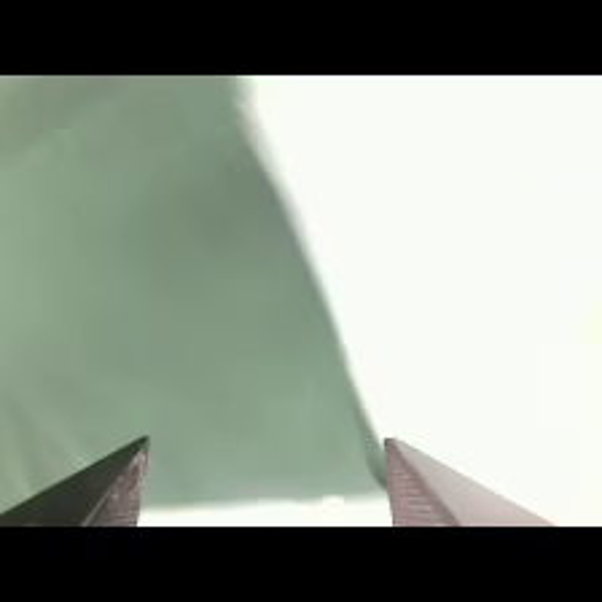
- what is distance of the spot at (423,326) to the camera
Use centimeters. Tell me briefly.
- In this image, the depth of the spot at (423,326) is roughly 22.0 centimeters.
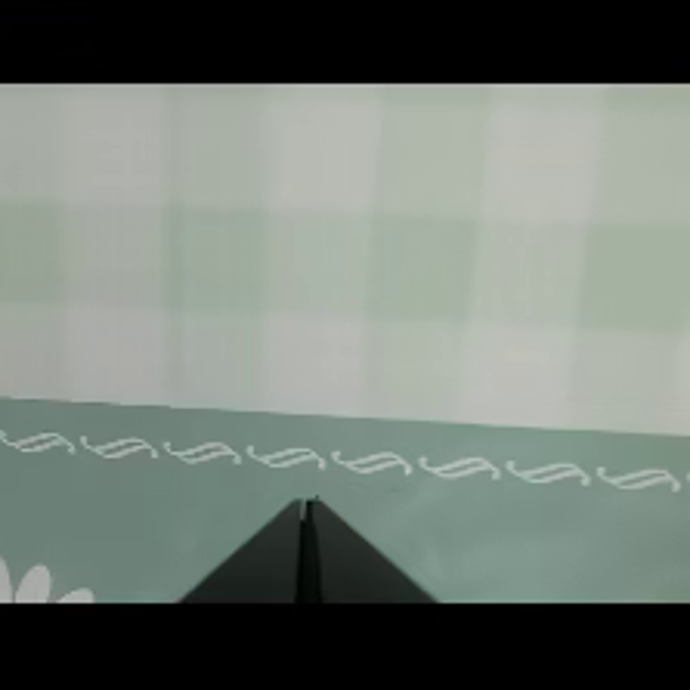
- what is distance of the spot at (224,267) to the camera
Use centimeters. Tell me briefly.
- In this image, the depth of the spot at (224,267) is roughly 28.2 centimeters.
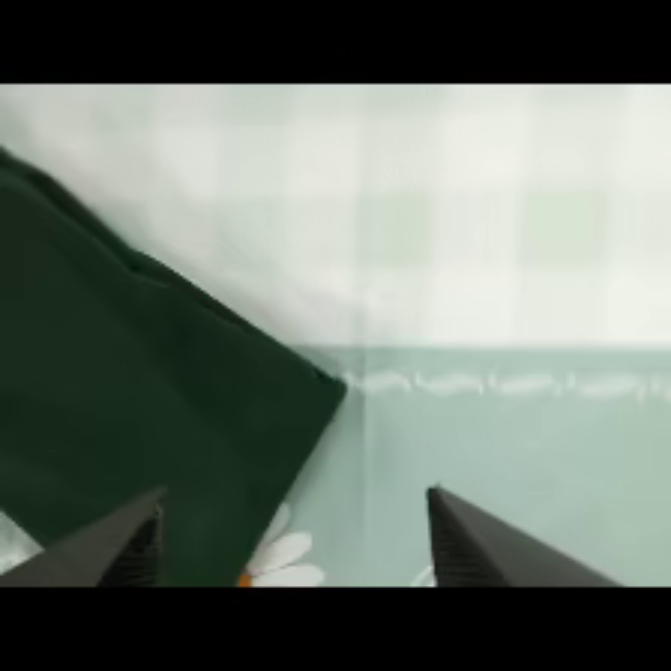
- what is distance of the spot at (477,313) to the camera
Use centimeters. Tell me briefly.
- In this image, the depth of the spot at (477,313) is roughly 32.8 centimeters.
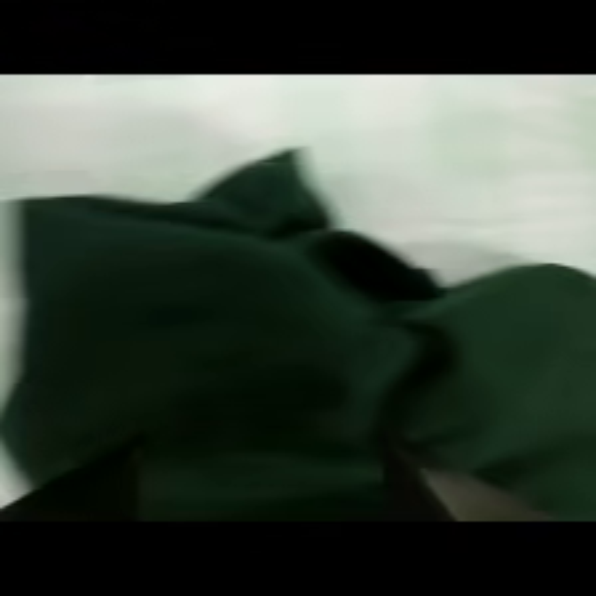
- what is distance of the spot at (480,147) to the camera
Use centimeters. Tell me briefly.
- In this image, the depth of the spot at (480,147) is roughly 32.6 centimeters.
